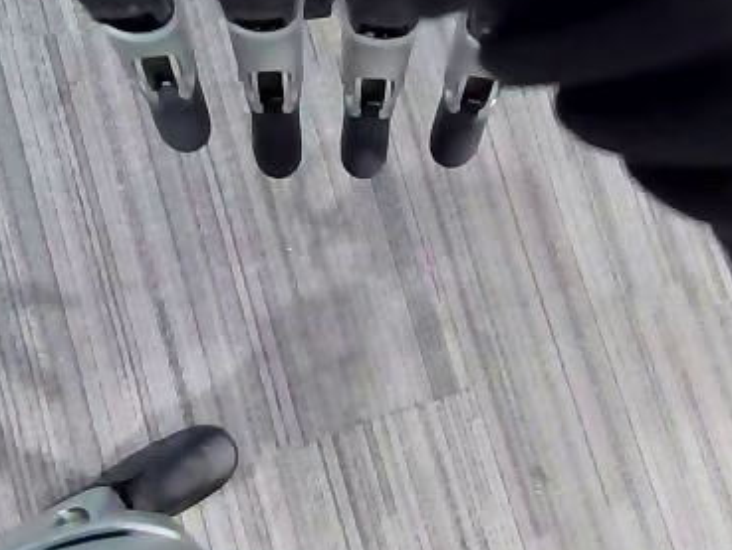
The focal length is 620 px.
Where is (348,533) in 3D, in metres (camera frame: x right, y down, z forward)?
(-0.017, 0.238, 0.566)

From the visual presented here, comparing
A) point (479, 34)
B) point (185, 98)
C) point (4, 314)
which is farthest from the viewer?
point (4, 314)

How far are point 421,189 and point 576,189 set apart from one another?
0.555 feet

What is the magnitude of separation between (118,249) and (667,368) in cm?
56.1

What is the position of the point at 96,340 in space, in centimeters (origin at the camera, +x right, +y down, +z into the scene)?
(-24.0, 5.8, 53.5)

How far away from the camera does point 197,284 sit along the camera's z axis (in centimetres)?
56.6

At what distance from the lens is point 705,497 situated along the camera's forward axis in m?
0.652

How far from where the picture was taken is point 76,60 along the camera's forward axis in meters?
0.570

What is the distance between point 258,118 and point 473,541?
53.8 centimetres

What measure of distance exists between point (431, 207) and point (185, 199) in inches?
9.59

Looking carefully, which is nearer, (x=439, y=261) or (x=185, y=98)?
(x=185, y=98)

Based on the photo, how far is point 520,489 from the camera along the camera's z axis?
0.612m

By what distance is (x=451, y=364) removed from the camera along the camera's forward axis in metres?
0.615

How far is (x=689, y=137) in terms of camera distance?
72 millimetres

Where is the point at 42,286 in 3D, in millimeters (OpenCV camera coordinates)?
(-286, 11, 532)

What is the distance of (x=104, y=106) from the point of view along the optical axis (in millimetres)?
570

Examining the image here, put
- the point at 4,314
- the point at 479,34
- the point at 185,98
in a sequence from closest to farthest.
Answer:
the point at 479,34
the point at 185,98
the point at 4,314

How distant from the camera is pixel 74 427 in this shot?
0.518 m

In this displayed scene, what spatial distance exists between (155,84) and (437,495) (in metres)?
0.532

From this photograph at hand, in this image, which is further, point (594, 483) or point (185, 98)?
point (594, 483)

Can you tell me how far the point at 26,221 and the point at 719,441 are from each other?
71.2 cm

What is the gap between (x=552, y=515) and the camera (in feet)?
2.019

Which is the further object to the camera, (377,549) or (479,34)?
(377,549)
